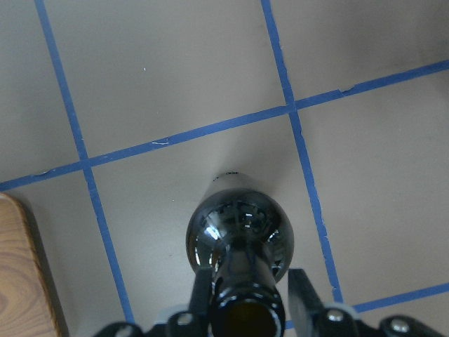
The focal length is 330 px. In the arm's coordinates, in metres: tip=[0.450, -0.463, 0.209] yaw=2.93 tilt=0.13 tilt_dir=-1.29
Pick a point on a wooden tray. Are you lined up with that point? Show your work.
Wooden tray: at (27, 312)
Spot straight below the gripper: (249, 286)
Error right in the picture ≈ -0.267 m
Error up in the picture ≈ -0.109 m
Picture right, in the arm's axes = (cos(yaw), sin(yaw)) = (cos(2.93), sin(2.93)) = (-0.978, 0.210)
Picture up, in the arm's axes = (-sin(yaw), cos(yaw)) = (-0.210, -0.978)
Move = error right × picture right + error up × picture up = -0.267 × (-0.978, 0.210) + (-0.109) × (-0.210, -0.978) = (0.284, 0.051) m
Goal = tip + move = (0.450, -0.463) + (0.284, 0.051) = (0.734, -0.412) m
Distance to move = √(0.284² + 0.051²) = 0.289 m
Lined up (within 0.02 m)? 0.289 ≥ 0.02, so no
